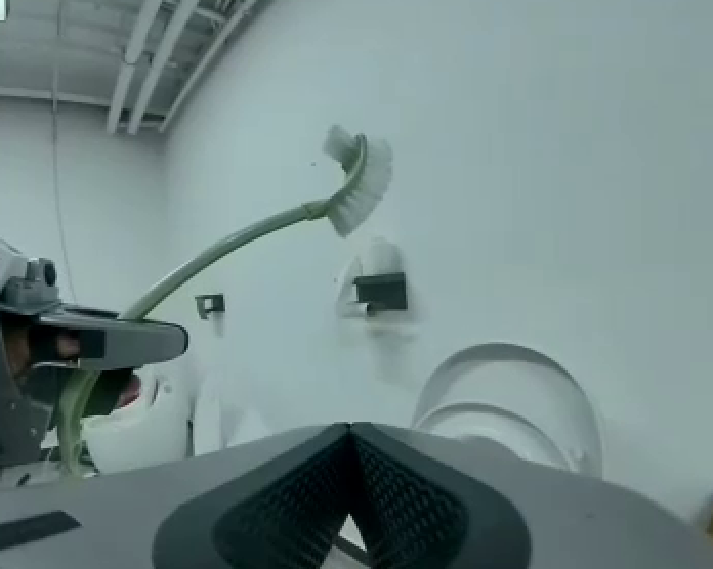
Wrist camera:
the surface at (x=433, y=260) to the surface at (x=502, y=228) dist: 18.0 cm
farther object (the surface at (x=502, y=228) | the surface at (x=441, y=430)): The surface at (x=502, y=228)
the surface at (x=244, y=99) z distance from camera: 127.3 cm
